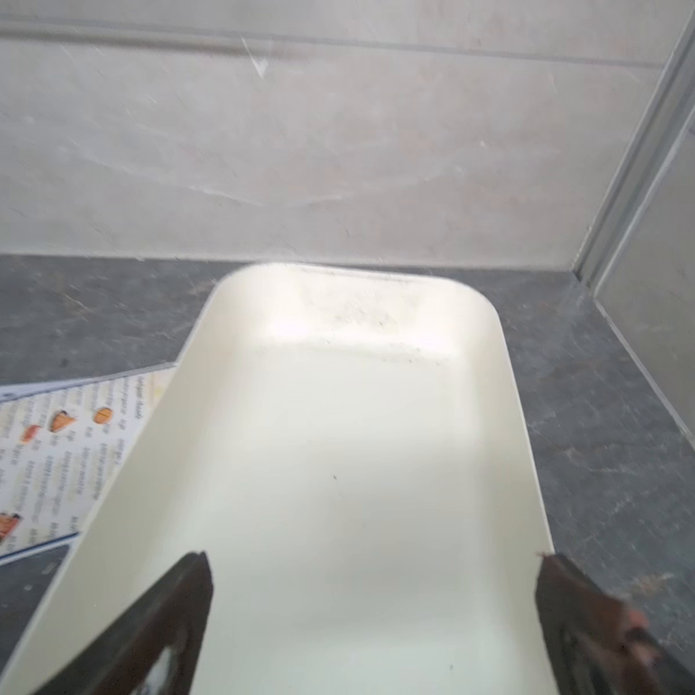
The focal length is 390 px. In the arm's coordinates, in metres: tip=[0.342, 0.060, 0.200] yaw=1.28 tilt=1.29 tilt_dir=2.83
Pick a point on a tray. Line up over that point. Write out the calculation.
Tray: pixel (331, 457)
Spot straight below the gripper: below the picture
Gap right in the picture ≈ -0.028 m
Gap up in the picture ≈ 0.142 m
Picture right, in the arm's axes = (cos(yaw), sin(yaw)) = (cos(1.28), sin(1.28)) = (0.287, 0.958)
Picture up, in the arm's axes = (-sin(yaw), cos(yaw)) = (-0.958, 0.287)
Move = gap right × picture right + gap up × picture up = -0.028 × (0.287, 0.958) + 0.142 × (-0.958, 0.287) = (-0.144, 0.014) m
Goal = tip + move = (0.342, 0.060) + (-0.144, 0.014) = (0.198, 0.074) m
Distance to move = √((-0.144)² + 0.014²) = 0.145 m
Lined up before the move (within 0.02 m)? 0.145 ≥ 0.02, so no
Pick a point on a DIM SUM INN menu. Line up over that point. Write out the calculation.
DIM SUM INN menu: pixel (7, 467)
Spot straight below the gripper: below the picture
Gap right in the picture ≈ -0.274 m
Gap up in the picture ≈ 0.123 m
Picture right, in the arm's axes = (cos(yaw), sin(yaw)) = (cos(1.28), sin(1.28)) = (0.287, 0.958)
Picture up, in the arm's axes = (-sin(yaw), cos(yaw)) = (-0.958, 0.287)
Move = gap right × picture right + gap up × picture up = -0.274 × (0.287, 0.958) + 0.123 × (-0.958, 0.287) = (-0.196, -0.227) m
Goal = tip + move = (0.342, 0.060) + (-0.196, -0.227) = (0.146, -0.167) m
Distance to move = √((-0.196)² + (-0.227)²) = 0.300 m
Lined up before the move (within 0.02 m)? 0.300 ≥ 0.02, so no
